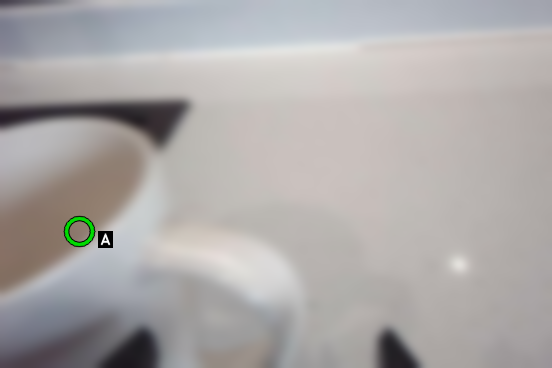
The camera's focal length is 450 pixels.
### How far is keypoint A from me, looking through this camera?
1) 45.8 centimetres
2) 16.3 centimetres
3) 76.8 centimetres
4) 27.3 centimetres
2)

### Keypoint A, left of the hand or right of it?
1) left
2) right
1)

